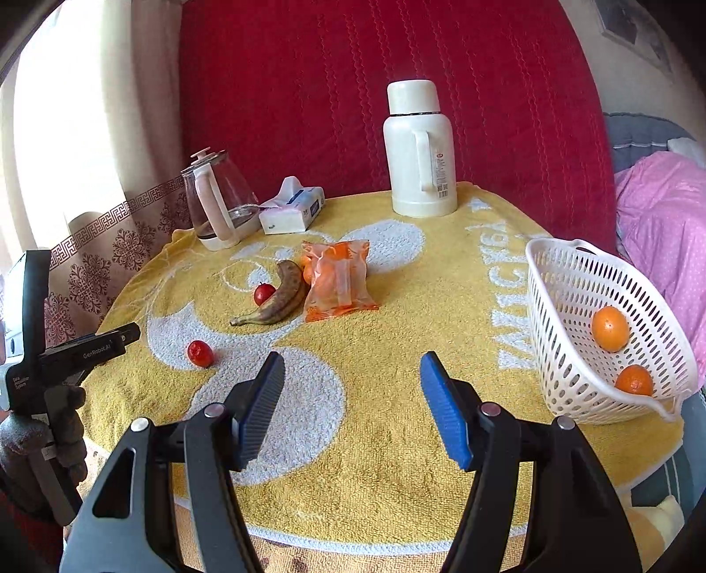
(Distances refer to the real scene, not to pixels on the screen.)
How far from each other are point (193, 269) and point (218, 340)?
23.0cm

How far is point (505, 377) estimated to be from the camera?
0.183 meters

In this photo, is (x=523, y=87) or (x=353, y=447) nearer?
(x=353, y=447)

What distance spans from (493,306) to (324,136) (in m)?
0.799

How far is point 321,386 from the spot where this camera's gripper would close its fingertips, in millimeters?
101

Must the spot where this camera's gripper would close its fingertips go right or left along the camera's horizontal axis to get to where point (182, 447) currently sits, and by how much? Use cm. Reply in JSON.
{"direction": "left", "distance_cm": 5.2}

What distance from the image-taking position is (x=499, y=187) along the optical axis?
0.760m

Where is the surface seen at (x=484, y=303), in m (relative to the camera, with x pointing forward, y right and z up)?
(0.256, 0.139, -0.014)

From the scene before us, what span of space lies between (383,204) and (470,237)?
215mm

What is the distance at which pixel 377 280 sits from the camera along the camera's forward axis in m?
0.323

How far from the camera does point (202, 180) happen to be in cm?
38.8

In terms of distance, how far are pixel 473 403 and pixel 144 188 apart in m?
1.040

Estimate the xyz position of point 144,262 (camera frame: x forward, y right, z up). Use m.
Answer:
(0.671, -0.646, 0.082)

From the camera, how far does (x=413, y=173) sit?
412 mm

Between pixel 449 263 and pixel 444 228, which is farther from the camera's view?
pixel 444 228

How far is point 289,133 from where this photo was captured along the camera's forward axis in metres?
0.812

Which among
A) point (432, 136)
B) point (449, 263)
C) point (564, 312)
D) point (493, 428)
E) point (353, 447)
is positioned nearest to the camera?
point (493, 428)

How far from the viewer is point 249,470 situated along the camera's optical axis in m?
0.155

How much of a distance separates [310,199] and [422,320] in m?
0.353

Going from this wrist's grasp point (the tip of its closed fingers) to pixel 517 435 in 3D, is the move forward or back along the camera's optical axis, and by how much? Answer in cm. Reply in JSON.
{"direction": "back", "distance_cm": 6.9}

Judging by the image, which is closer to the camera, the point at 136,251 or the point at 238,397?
the point at 238,397

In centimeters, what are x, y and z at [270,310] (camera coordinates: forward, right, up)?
(28.5, -8.6, -2.3)

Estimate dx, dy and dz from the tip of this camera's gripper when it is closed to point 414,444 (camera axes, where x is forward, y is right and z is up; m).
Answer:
(0.030, 0.043, -0.070)

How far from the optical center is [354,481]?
0.142 meters

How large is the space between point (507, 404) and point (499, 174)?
839 millimetres

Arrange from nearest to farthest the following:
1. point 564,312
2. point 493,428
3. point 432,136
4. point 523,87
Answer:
point 493,428, point 564,312, point 432,136, point 523,87

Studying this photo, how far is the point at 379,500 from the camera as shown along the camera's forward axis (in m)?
0.127
